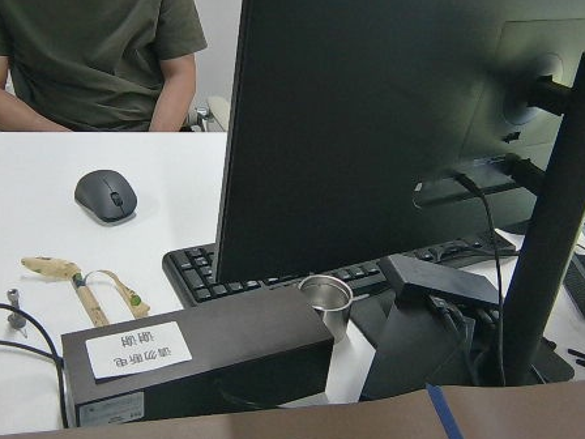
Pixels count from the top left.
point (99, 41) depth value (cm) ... 124.2
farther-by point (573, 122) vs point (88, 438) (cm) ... 7.4
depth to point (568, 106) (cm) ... 47.1
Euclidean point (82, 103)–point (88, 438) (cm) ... 101.5
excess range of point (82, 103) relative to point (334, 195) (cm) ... 79.2
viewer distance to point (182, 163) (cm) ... 94.3
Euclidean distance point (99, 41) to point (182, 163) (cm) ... 47.7
